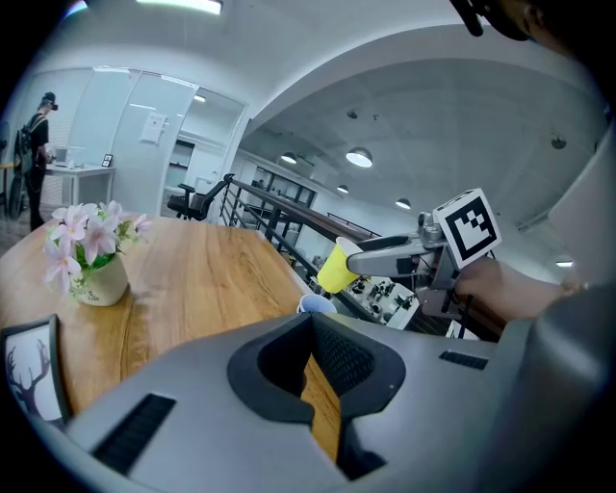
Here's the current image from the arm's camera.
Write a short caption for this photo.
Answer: A wrist-camera view of a gripper at a table with flowers and a framed picture, while another gripper holds up a cup.
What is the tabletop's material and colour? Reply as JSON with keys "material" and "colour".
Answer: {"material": "wood-look", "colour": "brown"}
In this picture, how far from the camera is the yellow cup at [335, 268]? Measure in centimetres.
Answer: Around 21 centimeters
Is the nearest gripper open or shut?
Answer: The nearest gripper's jaws are open.
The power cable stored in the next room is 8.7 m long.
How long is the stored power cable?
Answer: 8.7 m
